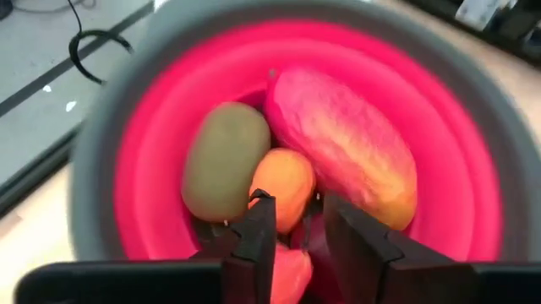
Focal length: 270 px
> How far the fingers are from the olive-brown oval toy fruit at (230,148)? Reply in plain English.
Roughly 2.2 in.
